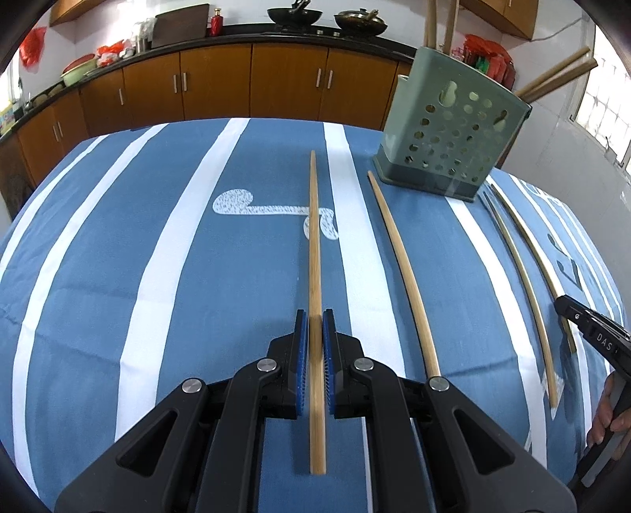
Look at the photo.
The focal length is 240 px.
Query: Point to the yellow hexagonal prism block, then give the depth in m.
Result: I'd need a view that shows the yellow hexagonal prism block, and this one doesn't.
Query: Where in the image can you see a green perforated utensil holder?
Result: (449, 130)
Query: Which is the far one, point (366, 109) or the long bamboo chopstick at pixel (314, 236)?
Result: point (366, 109)
